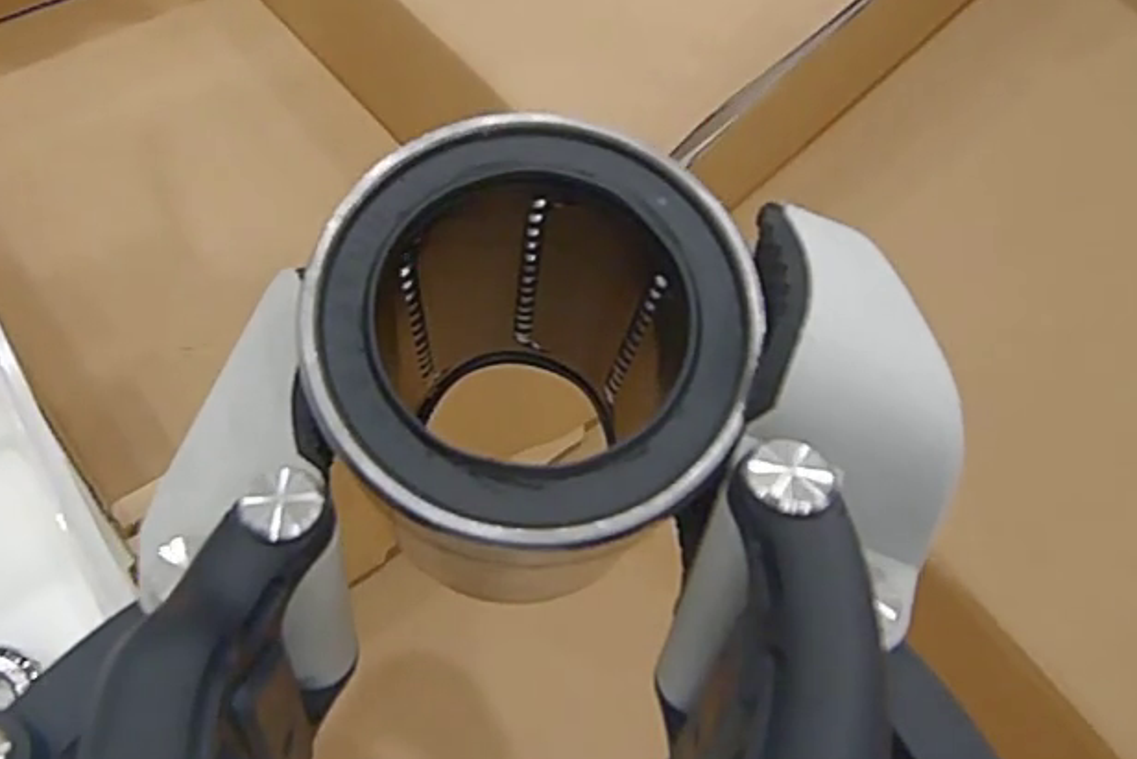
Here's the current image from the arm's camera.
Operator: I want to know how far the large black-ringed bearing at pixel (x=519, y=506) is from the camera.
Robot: 9cm or so.
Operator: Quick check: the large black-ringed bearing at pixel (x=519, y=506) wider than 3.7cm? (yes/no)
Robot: yes
